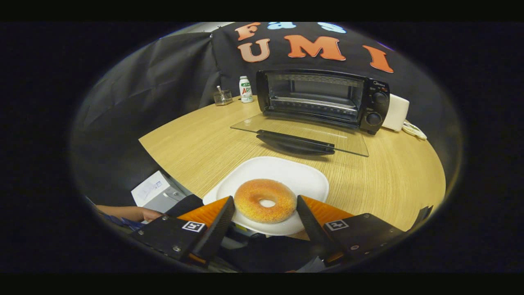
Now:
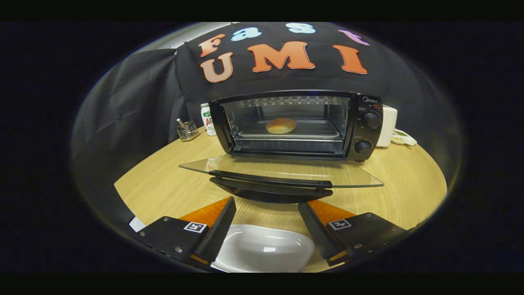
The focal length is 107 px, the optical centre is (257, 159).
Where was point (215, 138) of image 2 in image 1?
[247, 104]
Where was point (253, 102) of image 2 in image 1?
[289, 76]
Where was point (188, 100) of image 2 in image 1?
[222, 75]
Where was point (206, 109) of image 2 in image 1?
[244, 80]
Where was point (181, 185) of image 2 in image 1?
[222, 131]
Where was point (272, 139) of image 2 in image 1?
[302, 102]
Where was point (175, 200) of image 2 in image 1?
[216, 140]
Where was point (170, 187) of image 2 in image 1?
[209, 134]
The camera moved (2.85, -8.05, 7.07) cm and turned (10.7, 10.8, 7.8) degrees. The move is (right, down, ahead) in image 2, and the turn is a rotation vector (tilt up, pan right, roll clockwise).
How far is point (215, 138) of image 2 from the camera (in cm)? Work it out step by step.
In image 1: (247, 104)
Lens distortion: too large to triangulate
Depth by eye ≈ 47.3 cm
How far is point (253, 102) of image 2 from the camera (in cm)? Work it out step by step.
In image 1: (289, 76)
Lens distortion: too large to triangulate
Depth by eye ≈ 21.6 cm
